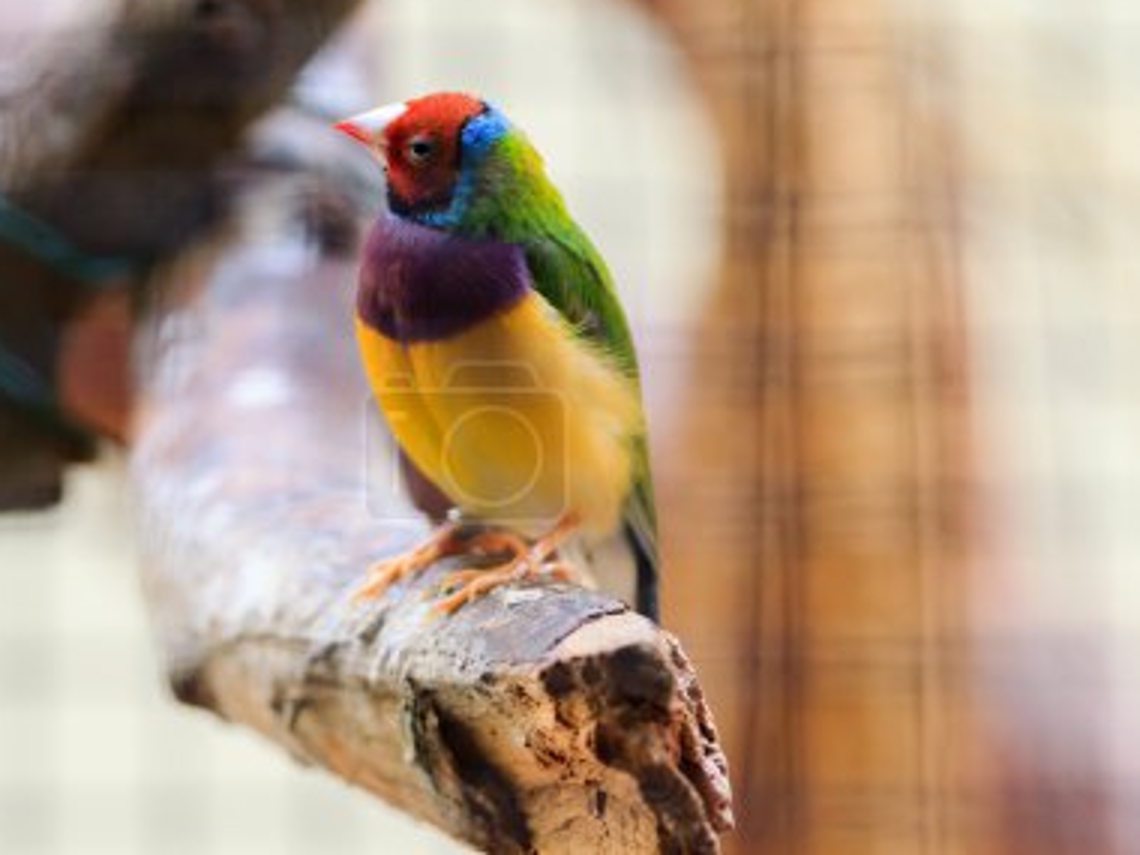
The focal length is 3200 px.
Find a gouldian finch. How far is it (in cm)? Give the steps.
Location: (499, 358)
Edges: (421, 100), (565, 574)
Apparent span = sqrt((565 - 421)**2 + (574 - 100)**2) = 495 px
True span ~ 9.0 cm
Distance from the camera = focal length * true span / apparent span = 3200 * 9.0 / 495 = 58.2 cm
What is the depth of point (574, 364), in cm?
58.7
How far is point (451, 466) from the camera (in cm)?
58.6
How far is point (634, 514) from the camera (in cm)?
61.7
